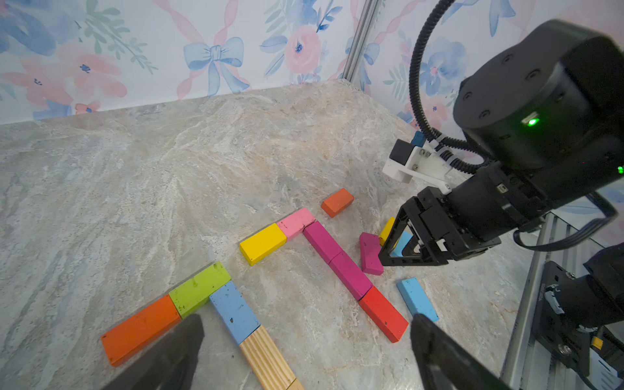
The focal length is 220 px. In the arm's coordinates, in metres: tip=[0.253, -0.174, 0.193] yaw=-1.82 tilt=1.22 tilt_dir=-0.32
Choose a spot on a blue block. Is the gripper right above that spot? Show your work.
Blue block: at (237, 314)
Spot straight below the gripper: (271, 373)
Error right in the picture ≈ -0.043 m
Error up in the picture ≈ 0.049 m
Picture right, in the arm's axes = (cos(yaw), sin(yaw)) = (cos(-1.82), sin(-1.82)) = (-0.247, -0.969)
Picture up, in the arm's axes = (-sin(yaw), cos(yaw)) = (0.969, -0.247)
Move = error right × picture right + error up × picture up = -0.043 × (-0.247, -0.969) + 0.049 × (0.969, -0.247) = (0.058, 0.030) m
Target = tip + move = (0.253, -0.174) + (0.058, 0.030) = (0.311, -0.144) m
Length of the move = √(0.058² + 0.030²) = 0.065 m
Lined up (within 0.02 m)? 0.065 ≥ 0.02, so no
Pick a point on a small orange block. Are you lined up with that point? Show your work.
Small orange block: at (341, 199)
Spot straight below the gripper: (271, 373)
Error right in the picture ≈ 0.099 m
Error up in the picture ≈ 0.239 m
Picture right, in the arm's axes = (cos(yaw), sin(yaw)) = (cos(-1.82), sin(-1.82)) = (-0.247, -0.969)
Picture up, in the arm's axes = (-sin(yaw), cos(yaw)) = (0.969, -0.247)
Move = error right × picture right + error up × picture up = 0.099 × (-0.247, -0.969) + 0.239 × (0.969, -0.247) = (0.207, -0.155) m
Target = tip + move = (0.253, -0.174) + (0.207, -0.155) = (0.460, -0.329) m
Length of the move = √(0.207² + (-0.155)²) = 0.259 m
Lined up (within 0.02 m)? 0.259 ≥ 0.02, so no
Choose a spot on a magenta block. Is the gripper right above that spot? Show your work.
Magenta block: at (369, 240)
Spot straight below the gripper: (271, 373)
Error right in the picture ≈ 0.139 m
Error up in the picture ≈ 0.166 m
Picture right, in the arm's axes = (cos(yaw), sin(yaw)) = (cos(-1.82), sin(-1.82)) = (-0.247, -0.969)
Picture up, in the arm's axes = (-sin(yaw), cos(yaw)) = (0.969, -0.247)
Move = error right × picture right + error up × picture up = 0.139 × (-0.247, -0.969) + 0.166 × (0.969, -0.247) = (0.127, -0.176) m
Target = tip + move = (0.253, -0.174) + (0.127, -0.176) = (0.380, -0.350) m
Length of the move = √(0.127² + (-0.176)²) = 0.217 m
Lined up (within 0.02 m)? 0.217 ≥ 0.02, so no
